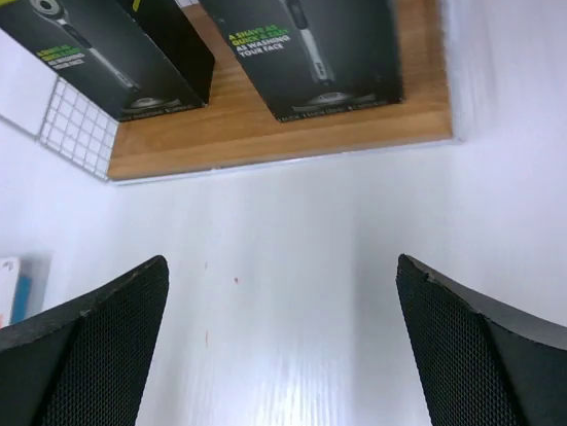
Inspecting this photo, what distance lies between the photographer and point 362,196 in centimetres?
28.5

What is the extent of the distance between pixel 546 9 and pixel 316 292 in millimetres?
263

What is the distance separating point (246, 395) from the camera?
263mm

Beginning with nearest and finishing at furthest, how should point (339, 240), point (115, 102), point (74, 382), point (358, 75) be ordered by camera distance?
point (74, 382) < point (358, 75) < point (339, 240) < point (115, 102)

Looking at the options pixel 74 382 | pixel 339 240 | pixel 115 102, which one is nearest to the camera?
pixel 74 382

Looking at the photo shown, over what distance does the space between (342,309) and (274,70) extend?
6.31 inches

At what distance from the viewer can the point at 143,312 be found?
124 millimetres

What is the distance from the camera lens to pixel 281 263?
0.288 metres

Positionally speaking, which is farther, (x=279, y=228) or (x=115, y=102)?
(x=115, y=102)

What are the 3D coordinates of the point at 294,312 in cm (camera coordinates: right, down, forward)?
(0.8, 6.7, 27.2)

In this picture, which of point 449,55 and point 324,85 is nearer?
point 324,85

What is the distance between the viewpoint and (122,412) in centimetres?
10.9

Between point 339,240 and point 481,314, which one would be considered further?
point 339,240

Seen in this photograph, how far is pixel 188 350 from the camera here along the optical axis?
0.947 feet

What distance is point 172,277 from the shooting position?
31.5 cm

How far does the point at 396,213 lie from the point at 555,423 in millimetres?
213

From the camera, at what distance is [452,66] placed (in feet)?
0.941

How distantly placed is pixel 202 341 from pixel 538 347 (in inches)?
9.86

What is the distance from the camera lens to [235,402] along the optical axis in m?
0.264

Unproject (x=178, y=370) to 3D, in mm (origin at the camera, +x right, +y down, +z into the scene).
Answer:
(-75, 112, 285)

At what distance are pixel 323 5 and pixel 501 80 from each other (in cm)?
15.1

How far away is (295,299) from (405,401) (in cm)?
9.1

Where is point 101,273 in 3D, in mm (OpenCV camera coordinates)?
(-155, 51, 341)
